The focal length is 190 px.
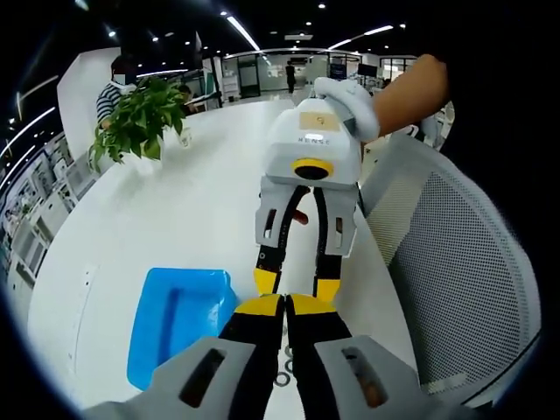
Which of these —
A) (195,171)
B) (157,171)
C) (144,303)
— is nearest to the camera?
(144,303)

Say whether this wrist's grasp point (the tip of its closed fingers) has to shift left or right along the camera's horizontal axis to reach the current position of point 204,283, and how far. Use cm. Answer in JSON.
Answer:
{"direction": "left", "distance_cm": 10.3}

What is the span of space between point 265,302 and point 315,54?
6.644 meters

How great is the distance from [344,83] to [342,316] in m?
0.239

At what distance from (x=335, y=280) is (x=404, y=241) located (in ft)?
0.600

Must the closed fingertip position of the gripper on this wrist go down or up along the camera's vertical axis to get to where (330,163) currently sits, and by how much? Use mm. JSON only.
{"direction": "up", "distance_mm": 88}

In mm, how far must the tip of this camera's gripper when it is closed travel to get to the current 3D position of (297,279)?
129

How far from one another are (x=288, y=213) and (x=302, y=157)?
0.073m

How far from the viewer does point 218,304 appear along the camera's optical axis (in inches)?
8.23

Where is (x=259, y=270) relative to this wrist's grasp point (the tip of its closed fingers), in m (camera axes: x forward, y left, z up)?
(0.046, 0.026, 0.003)

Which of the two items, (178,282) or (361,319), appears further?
(178,282)

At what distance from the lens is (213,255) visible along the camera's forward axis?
0.898ft

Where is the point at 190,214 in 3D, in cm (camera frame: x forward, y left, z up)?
(35.4, 19.6, -0.9)

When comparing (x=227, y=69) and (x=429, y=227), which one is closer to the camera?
(x=429, y=227)

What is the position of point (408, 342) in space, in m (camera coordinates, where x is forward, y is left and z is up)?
(0.145, -0.156, -0.165)

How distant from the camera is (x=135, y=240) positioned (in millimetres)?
301

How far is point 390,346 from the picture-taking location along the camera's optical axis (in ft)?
0.489

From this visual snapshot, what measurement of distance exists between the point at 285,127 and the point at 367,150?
263.4 centimetres

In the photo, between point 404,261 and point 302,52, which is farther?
point 302,52

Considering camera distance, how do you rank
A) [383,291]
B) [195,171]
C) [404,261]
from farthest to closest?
[195,171] > [404,261] > [383,291]

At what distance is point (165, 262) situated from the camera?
0.264m

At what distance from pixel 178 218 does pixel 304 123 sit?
0.343 m

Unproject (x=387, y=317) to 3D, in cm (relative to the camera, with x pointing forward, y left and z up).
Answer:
(17.9, -13.2, -13.6)

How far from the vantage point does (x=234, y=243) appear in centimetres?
29.2

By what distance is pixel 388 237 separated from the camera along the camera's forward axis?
0.959 ft

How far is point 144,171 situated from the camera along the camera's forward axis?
21.77 inches

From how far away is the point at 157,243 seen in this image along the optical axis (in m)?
0.295
